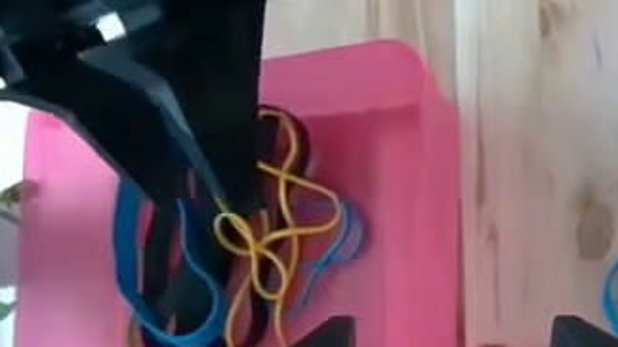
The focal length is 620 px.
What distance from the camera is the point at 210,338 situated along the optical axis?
349 mm

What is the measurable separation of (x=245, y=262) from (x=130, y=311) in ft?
0.33

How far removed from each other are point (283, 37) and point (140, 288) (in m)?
0.17

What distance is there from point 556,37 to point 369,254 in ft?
0.48

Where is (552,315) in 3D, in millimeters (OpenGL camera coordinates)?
(114, -66, -273)

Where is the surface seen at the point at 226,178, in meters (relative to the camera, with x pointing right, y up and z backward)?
(-0.030, -0.002, -0.237)

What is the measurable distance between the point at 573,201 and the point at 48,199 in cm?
31.1

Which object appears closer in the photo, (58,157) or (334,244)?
(334,244)

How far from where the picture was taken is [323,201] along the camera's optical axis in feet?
1.14

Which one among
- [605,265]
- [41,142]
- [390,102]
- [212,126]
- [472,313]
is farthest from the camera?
[41,142]

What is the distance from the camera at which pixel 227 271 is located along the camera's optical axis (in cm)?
36.0

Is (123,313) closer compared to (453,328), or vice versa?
(453,328)

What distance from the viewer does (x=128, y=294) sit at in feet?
1.26

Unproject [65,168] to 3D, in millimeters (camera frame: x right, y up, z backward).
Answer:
(-149, 1, -415)

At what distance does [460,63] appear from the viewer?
32.0cm

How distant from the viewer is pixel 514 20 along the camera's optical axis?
1.010ft

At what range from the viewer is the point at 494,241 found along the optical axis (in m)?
0.29

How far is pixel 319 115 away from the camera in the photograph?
359mm

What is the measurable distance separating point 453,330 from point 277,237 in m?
0.11

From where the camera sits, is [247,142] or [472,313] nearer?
[247,142]

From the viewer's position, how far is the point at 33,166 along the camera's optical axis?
0.41 m

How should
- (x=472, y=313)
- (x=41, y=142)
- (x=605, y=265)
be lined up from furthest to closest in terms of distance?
(x=41, y=142), (x=472, y=313), (x=605, y=265)
